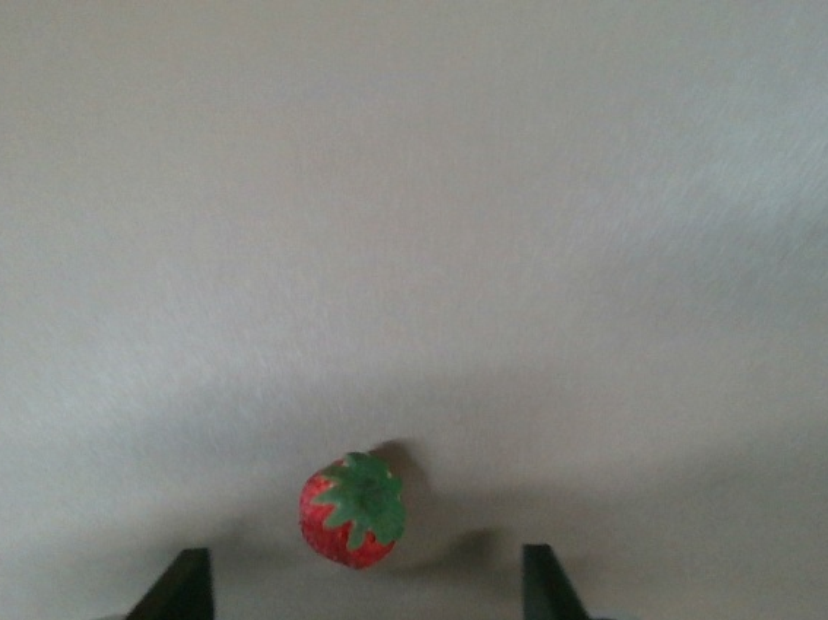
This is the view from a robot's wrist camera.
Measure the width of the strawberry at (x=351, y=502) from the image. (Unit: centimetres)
3.1 centimetres
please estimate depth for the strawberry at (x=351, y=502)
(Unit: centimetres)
15.6 centimetres
